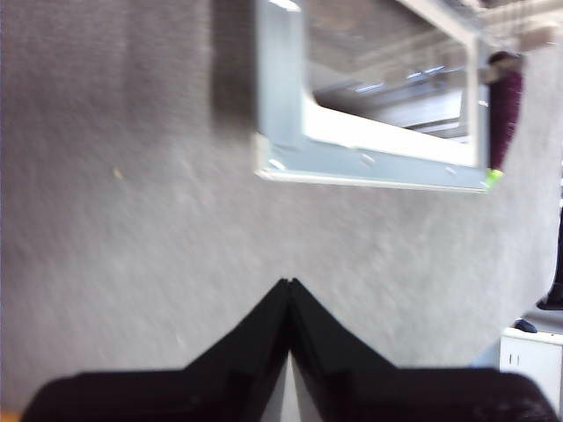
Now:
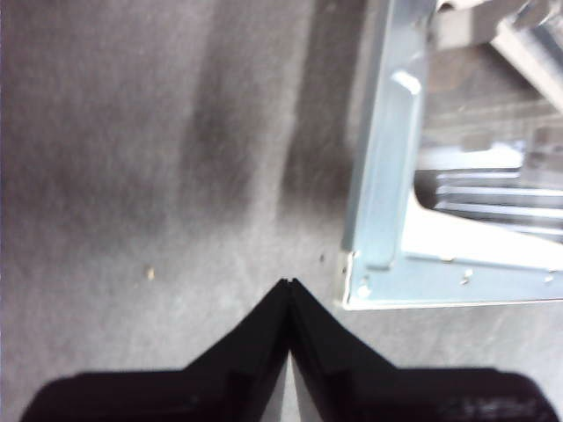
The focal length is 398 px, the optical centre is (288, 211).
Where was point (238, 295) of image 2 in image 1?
[189, 191]
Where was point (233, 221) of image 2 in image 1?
[175, 133]
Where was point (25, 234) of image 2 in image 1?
[17, 141]
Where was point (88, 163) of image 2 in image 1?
[54, 87]
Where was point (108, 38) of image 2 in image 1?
out of view
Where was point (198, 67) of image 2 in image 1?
[125, 10]
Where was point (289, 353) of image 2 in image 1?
on the gripper
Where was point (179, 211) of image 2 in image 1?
[130, 124]
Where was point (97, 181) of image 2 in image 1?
[62, 101]
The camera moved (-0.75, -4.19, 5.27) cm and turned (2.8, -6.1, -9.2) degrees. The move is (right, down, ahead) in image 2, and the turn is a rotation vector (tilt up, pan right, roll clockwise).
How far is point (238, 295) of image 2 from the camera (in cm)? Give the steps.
Match in image 1: (189, 191)
Lens distortion: small
With the camera's turn undone = (189, 191) rotated by (-2.8, 6.1, 9.2) degrees = (236, 199)
Disparity in y = 199 - 295 = -96 px
Pixels from centre = 199 - 211 = -12 px
Depth = (focal length × move down - pixels from centre × move ahead) / disparity = (398 × (-4.19) - (-12) × 5.27) / (-96) = (-1667.62 - (-63.24)) / (-96) = -1604.38 / (-96) = 16.7 cm
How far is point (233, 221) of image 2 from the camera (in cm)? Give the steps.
Match in image 1: (175, 133)
Lens distortion: small
With the camera's turn undone = (175, 133) rotated by (-2.8, 6.1, 9.2) degrees = (232, 141)
Disparity in y = 141 - 221 = -80 px
Pixels from centre = 141 - 211 = -70 px
Depth = (focal length × move down - pixels from centre × move ahead) / disparity = (398 × (-4.19) - (-70) × 5.27) / (-80) = (-1667.62 - (-368.9)) / (-80) = -1298.72 / (-80) = 16.2 cm
